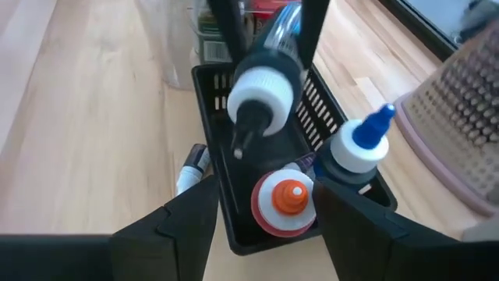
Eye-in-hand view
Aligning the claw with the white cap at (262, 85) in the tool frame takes 0cm left and 4cm up.
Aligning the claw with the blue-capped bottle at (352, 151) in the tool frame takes 4cm right and 0cm up.
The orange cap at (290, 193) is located 1cm from the end effector's fingertips.
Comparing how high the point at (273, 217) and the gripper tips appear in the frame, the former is lower.
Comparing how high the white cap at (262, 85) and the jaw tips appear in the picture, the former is higher.
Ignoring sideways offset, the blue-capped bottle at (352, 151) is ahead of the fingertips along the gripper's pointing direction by 3cm.
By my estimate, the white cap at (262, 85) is 11cm from the camera.
